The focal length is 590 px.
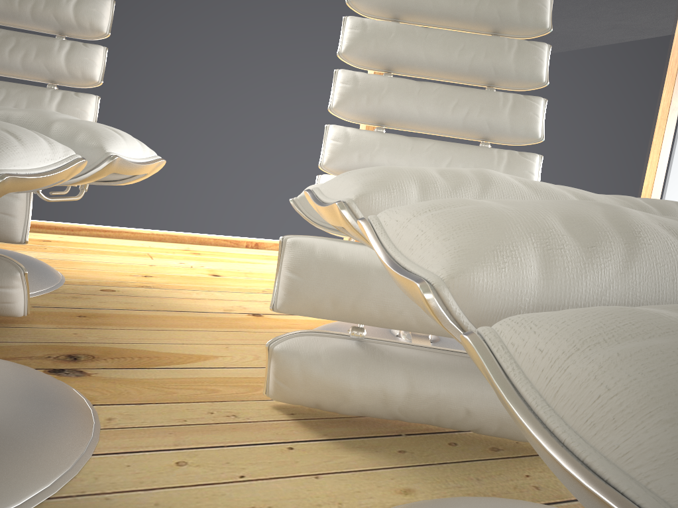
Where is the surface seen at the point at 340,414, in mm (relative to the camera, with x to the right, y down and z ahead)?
(3, 263, 973)

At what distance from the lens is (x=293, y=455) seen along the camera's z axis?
2.82ft

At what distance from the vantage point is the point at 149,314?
4.65 ft

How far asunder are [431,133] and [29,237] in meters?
1.50

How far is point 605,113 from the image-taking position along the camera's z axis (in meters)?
3.20

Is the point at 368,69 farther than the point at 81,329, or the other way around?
the point at 368,69

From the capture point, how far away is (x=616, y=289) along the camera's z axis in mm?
322

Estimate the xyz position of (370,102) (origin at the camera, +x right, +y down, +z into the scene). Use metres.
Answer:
(0.08, -0.39, 1.50)

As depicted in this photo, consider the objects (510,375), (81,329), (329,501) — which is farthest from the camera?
(81,329)

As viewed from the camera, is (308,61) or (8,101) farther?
(308,61)

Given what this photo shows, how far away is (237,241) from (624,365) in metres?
2.40

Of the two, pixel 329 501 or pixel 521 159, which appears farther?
pixel 521 159

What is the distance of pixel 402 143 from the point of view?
147cm

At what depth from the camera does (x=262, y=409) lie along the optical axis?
99cm

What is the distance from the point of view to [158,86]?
90.9 inches

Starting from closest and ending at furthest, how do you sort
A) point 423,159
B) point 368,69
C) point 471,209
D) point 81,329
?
1. point 471,209
2. point 81,329
3. point 423,159
4. point 368,69

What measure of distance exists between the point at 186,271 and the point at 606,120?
2.49 metres

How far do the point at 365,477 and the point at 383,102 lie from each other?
3.17 feet

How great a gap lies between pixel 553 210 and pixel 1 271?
1.14 meters

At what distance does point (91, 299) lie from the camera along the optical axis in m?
1.47

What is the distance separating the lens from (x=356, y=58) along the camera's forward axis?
5.11ft

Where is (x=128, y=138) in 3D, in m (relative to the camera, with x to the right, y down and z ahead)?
(-0.26, -0.14, 0.73)

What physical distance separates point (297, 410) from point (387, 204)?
0.64 metres
